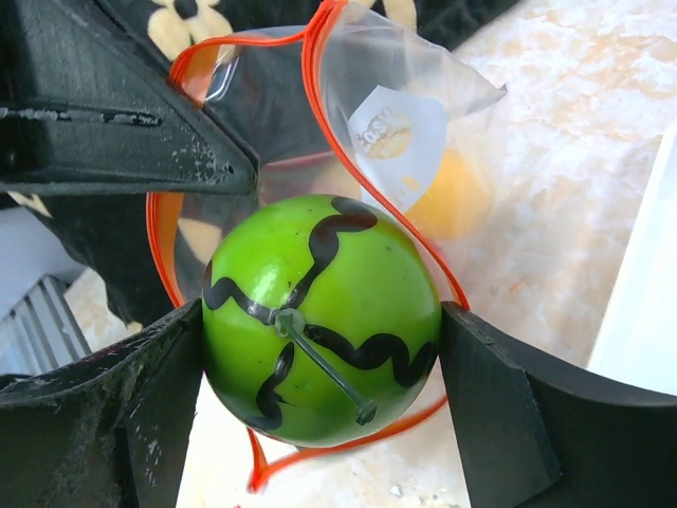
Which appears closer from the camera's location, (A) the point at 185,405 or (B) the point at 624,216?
(A) the point at 185,405

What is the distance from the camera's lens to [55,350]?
54.5cm

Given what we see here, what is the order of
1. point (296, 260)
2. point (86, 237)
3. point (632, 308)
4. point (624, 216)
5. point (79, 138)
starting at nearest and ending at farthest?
point (296, 260)
point (79, 138)
point (632, 308)
point (624, 216)
point (86, 237)

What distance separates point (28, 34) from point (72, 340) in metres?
0.529

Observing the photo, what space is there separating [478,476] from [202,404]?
1.192 ft

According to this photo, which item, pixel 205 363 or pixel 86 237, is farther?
pixel 86 237

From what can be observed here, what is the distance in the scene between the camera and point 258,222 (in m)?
0.123

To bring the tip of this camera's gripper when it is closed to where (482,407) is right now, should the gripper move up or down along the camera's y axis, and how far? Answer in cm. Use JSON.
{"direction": "down", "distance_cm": 2.0}

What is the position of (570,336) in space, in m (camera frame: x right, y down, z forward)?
(0.176, 0.060, 0.312)

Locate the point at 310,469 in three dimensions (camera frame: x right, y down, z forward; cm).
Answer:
(-2.4, 17.9, 34.7)

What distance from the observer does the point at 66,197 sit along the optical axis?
0.385 meters

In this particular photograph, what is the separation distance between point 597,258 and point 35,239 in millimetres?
699

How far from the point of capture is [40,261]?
0.617 metres

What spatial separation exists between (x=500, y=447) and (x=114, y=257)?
402 millimetres

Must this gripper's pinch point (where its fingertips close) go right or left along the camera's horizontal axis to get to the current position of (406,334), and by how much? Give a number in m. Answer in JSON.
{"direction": "right", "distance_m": 0.022}

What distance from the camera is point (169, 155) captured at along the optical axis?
0.136 m

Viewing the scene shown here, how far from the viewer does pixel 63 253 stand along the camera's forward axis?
0.628 metres

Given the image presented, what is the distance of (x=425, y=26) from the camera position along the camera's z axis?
464 mm

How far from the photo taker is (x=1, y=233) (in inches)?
22.06

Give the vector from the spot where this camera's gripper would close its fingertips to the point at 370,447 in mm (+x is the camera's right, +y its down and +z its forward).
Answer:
(30, 134, 186)

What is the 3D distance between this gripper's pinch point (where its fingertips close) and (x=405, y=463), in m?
0.227

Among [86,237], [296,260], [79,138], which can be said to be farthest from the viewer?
[86,237]

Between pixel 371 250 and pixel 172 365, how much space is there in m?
0.062

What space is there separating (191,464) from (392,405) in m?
0.356

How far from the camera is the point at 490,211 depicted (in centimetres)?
38.3

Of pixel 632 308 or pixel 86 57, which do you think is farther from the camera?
pixel 632 308

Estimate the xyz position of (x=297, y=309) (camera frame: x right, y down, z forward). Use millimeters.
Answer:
(-10, 13, 105)
